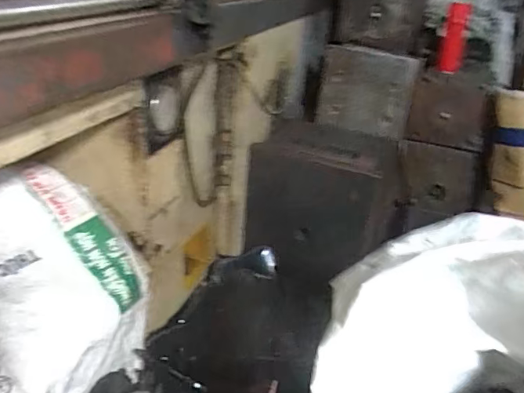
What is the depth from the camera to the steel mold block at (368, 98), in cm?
139.4
